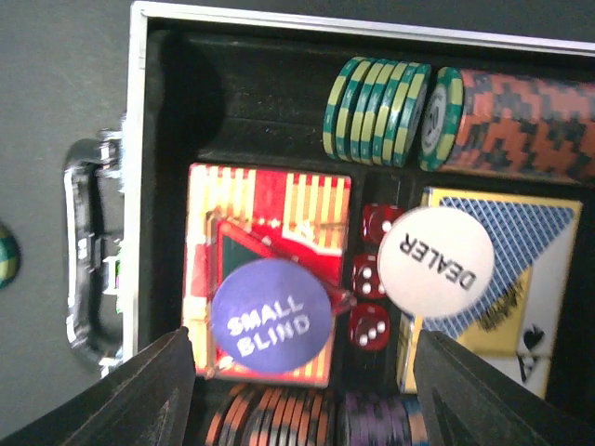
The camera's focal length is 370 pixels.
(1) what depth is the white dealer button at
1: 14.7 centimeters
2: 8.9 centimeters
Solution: 1: 14.7 centimeters
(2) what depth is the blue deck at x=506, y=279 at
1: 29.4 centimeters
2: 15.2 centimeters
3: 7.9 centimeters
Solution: 2: 15.2 centimeters
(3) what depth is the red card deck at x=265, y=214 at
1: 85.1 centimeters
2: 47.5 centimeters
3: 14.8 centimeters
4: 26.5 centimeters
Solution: 3: 14.8 centimeters
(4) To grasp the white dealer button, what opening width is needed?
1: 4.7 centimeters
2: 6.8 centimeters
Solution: 1: 4.7 centimeters
